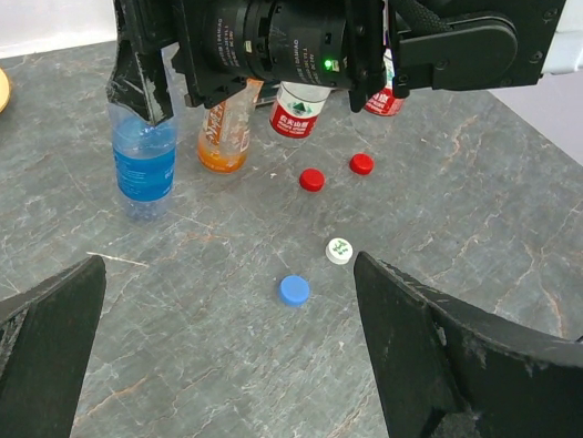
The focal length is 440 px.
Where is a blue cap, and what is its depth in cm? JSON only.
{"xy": [293, 292], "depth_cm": 46.2}
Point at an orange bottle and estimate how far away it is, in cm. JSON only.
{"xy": [224, 134], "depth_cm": 50.1}
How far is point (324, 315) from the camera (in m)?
0.462
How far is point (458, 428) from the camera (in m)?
0.082
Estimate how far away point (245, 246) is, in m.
0.500
